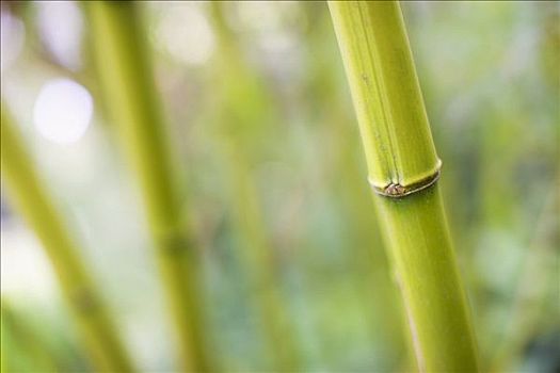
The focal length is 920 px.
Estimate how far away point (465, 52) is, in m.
0.824
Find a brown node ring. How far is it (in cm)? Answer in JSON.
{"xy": [406, 189], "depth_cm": 48.6}
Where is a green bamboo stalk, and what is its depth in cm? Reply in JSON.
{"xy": [246, 197], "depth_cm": 85.0}
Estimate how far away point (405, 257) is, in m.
0.499
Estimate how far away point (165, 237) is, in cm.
68.7
